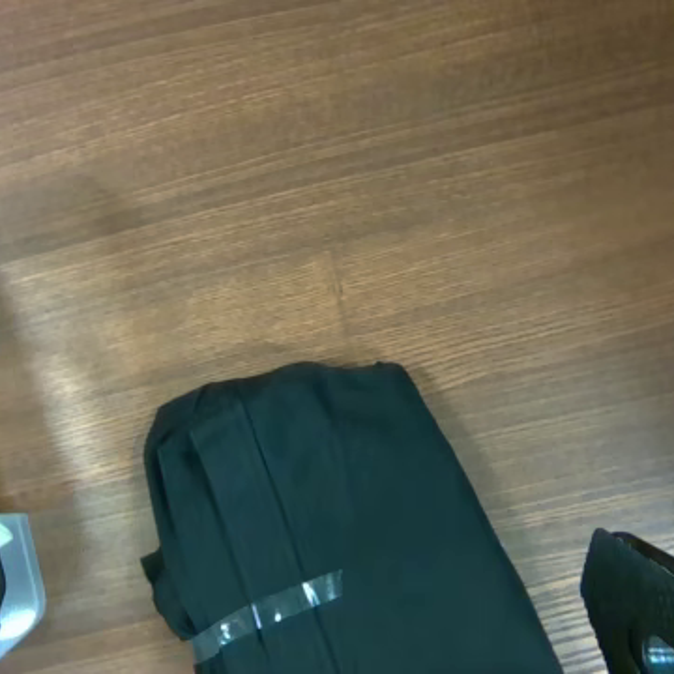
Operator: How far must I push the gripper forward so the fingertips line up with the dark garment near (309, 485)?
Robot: 18.3 cm
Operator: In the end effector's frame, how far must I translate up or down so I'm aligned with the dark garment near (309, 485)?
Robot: down by 13.1 cm
